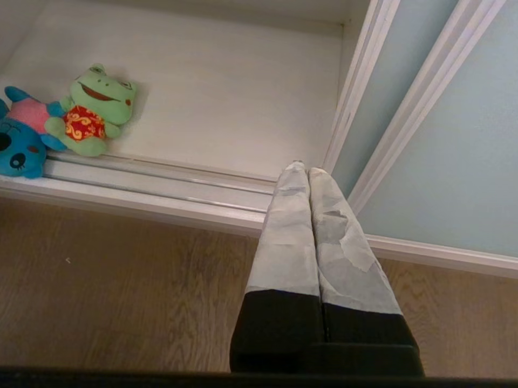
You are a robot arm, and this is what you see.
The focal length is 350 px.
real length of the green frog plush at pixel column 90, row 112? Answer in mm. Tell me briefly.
171mm end to end.
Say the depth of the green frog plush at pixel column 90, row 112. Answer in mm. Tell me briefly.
Approximately 706mm.
